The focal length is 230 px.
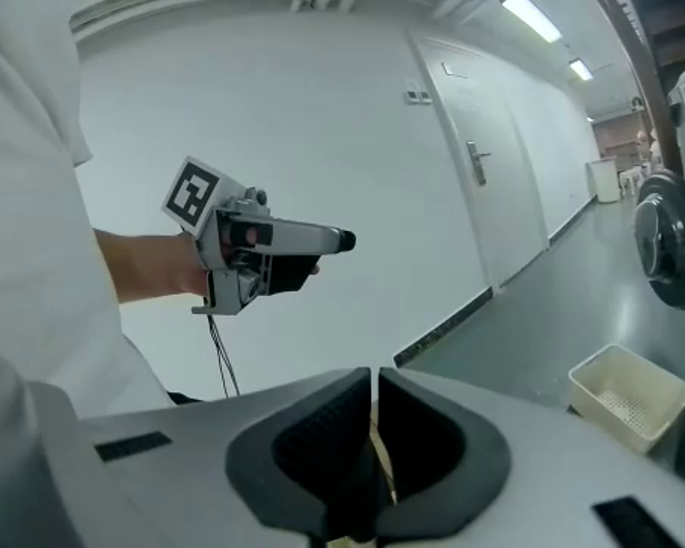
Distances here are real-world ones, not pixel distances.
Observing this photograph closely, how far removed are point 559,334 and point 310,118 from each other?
5.574 ft

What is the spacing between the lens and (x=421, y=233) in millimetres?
1257

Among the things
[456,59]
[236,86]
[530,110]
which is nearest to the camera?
[236,86]

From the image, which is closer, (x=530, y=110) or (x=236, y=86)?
(x=236, y=86)

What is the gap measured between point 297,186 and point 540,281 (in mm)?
1813

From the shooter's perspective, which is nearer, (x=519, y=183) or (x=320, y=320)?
(x=320, y=320)

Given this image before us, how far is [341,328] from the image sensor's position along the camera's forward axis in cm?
112.4

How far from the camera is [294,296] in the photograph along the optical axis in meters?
1.04

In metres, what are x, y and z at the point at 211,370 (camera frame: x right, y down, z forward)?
(-0.588, 0.428, 0.939)

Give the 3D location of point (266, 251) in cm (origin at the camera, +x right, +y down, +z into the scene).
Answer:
(-7.1, -2.0, 20.9)

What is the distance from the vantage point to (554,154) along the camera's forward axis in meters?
1.88

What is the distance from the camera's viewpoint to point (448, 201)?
51.90 inches

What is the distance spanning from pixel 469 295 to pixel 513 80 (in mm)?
2508

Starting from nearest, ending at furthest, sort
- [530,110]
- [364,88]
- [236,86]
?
[236,86] < [364,88] < [530,110]

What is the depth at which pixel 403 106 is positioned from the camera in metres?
1.18

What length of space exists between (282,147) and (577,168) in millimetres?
4094

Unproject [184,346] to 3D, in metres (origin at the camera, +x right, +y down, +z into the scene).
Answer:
(-0.689, 0.314, 0.900)

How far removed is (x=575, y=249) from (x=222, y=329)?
110.87 inches

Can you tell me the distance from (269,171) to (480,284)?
1.51 m

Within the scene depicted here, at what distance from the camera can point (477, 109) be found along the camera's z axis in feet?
4.58

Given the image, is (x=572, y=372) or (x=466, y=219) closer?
(x=572, y=372)

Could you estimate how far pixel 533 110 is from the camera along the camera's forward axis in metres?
1.72

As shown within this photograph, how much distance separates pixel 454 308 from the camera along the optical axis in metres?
1.37
